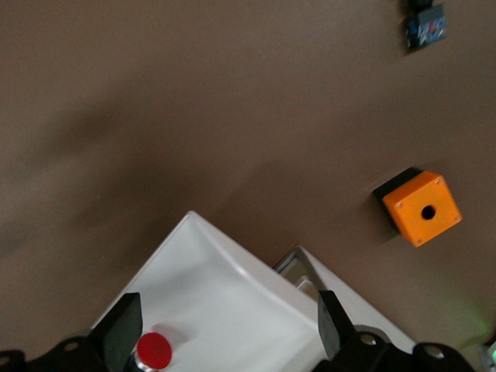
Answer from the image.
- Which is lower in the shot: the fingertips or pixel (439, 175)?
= the fingertips
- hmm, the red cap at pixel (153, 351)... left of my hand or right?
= left
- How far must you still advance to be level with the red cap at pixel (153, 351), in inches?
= 5.2
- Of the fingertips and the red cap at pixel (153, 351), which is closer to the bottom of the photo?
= the red cap at pixel (153, 351)
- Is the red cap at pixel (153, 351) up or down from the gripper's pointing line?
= down
